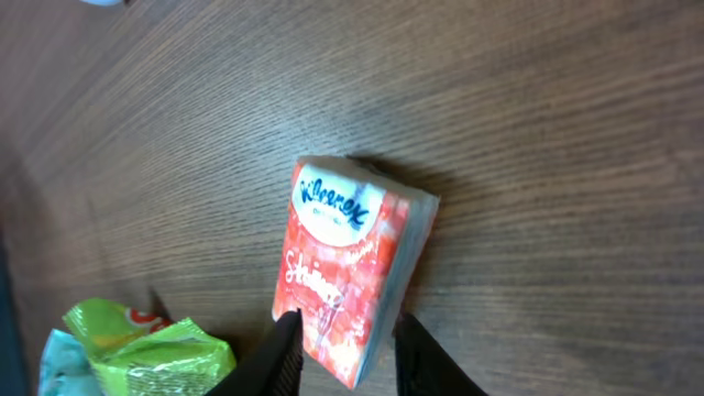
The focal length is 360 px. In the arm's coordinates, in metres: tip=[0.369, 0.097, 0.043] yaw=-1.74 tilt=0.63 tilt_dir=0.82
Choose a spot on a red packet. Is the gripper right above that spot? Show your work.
Red packet: pixel (360, 216)
Spot straight below the gripper: (388, 298)
Offset right in the image ≈ -0.009 m
Offset up in the image ≈ 0.026 m
Image right, in the arm's axes = (cos(yaw), sin(yaw)) = (cos(-1.74), sin(-1.74)) = (-0.168, -0.986)
Image up, in the arm's axes = (-sin(yaw), cos(yaw)) = (0.986, -0.168)
Move = offset right * image right + offset up * image up = -0.009 * (-0.168, -0.986) + 0.026 * (0.986, -0.168) = (0.027, 0.005) m
Goal = tip + move = (0.369, 0.097) + (0.027, 0.005) = (0.396, 0.102) m
Distance to move = sqrt(0.027^2 + 0.005^2) = 0.027 m
Lined up (within 0.02 m)? 0.027 >= 0.02, so no
